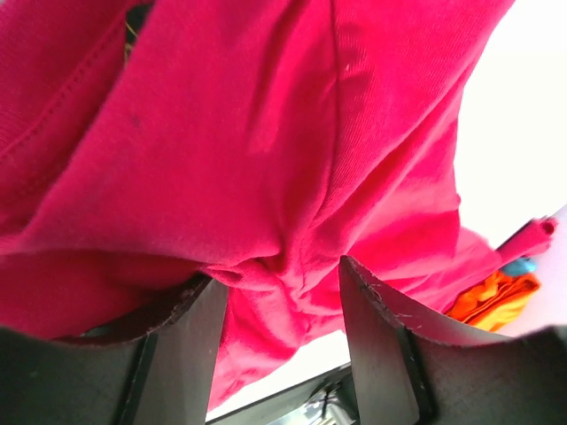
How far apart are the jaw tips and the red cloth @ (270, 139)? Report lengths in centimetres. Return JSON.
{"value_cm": 5.9}
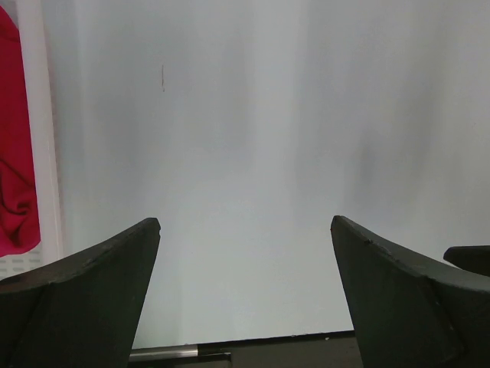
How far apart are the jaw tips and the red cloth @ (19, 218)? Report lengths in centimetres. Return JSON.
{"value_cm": 18.4}
